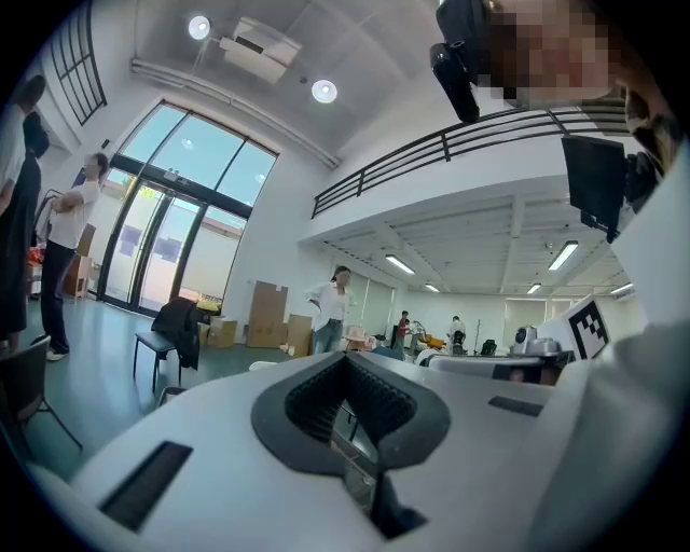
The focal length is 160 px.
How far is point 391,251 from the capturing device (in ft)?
11.88

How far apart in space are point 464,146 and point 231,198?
4073 mm

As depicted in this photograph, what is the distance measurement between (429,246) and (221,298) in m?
4.16

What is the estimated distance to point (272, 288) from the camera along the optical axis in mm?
2972

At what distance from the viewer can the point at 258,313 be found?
274.4 centimetres

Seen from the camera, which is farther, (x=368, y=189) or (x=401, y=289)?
(x=401, y=289)

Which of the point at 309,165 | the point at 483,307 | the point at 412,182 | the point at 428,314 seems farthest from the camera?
the point at 428,314

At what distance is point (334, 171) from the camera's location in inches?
154.04

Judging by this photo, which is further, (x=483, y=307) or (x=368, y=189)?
(x=483, y=307)

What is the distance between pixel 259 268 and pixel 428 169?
3252 millimetres

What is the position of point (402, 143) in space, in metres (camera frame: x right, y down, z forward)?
(1.051, -2.256, 2.299)

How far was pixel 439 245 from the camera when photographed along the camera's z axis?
2763 mm

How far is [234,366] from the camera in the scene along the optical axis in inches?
68.77

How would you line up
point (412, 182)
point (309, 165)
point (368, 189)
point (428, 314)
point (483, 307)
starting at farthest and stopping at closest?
point (428, 314) → point (483, 307) → point (309, 165) → point (368, 189) → point (412, 182)

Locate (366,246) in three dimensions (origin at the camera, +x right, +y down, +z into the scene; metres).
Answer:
(0.542, -0.614, 3.680)

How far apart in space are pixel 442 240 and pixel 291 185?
348.2 cm

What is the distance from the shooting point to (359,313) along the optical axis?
16.492 ft

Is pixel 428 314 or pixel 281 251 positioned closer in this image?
pixel 281 251

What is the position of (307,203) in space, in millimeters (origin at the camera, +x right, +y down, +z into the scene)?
(-850, -1718, 3767)

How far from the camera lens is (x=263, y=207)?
3140 mm

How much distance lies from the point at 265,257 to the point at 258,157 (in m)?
2.47

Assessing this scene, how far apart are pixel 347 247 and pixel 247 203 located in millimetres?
2536

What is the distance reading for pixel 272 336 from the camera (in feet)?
9.37
